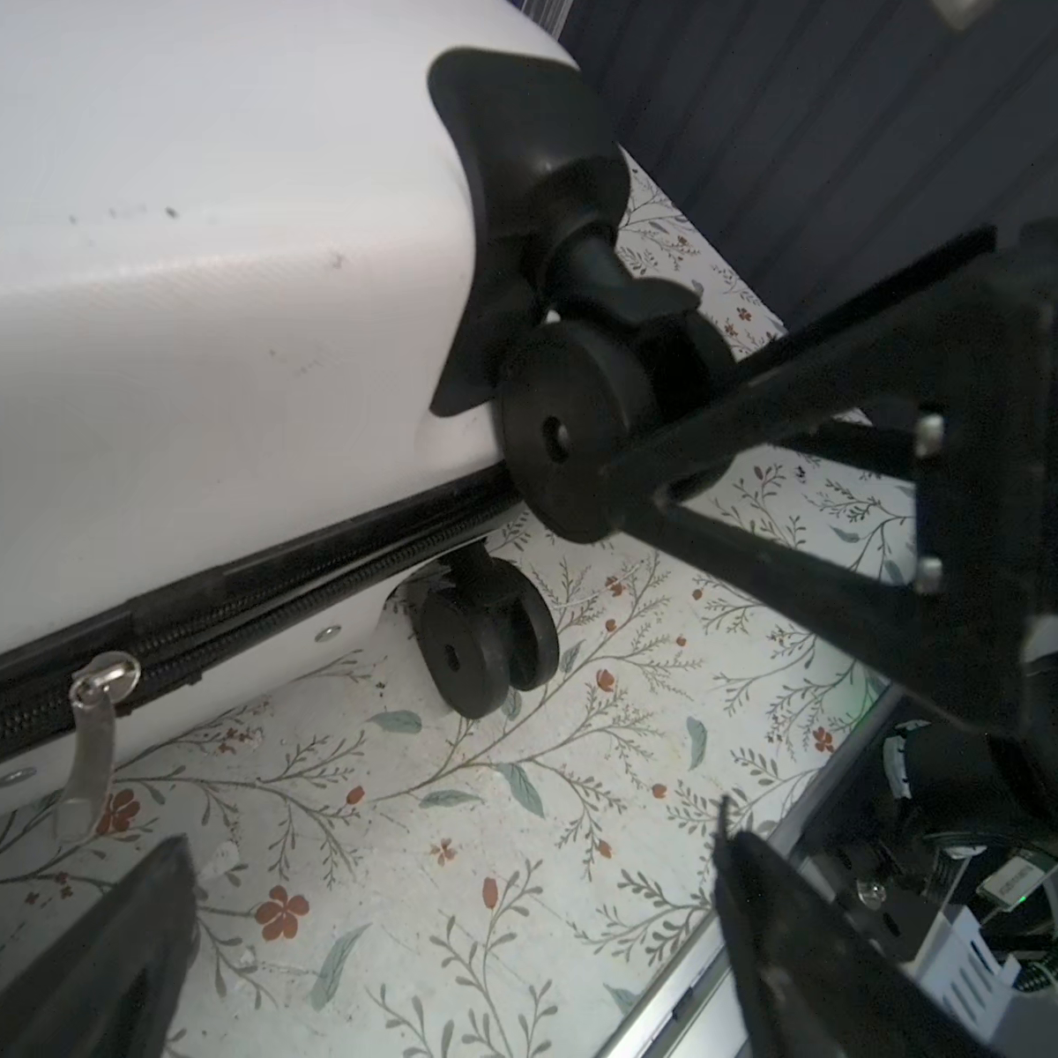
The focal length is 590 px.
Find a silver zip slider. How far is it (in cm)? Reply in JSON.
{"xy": [106, 681], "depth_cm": 14.1}
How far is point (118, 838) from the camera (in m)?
0.227
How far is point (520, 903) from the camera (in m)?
0.262
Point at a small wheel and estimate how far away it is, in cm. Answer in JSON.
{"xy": [458, 629], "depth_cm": 26.1}
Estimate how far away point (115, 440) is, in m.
0.102
